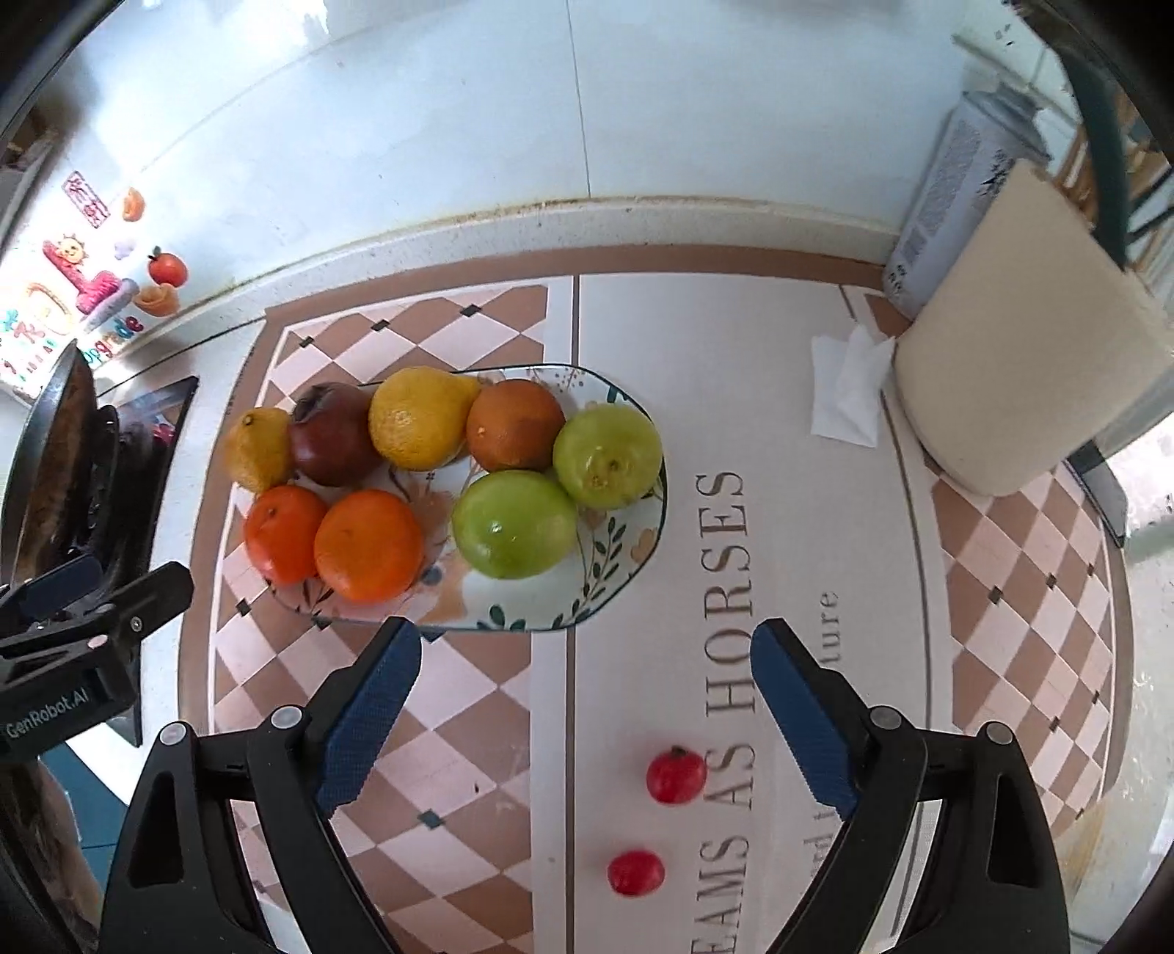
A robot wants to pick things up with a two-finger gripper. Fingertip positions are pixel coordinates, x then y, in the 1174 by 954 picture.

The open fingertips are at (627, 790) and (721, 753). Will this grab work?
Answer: Yes

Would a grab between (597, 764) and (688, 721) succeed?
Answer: No

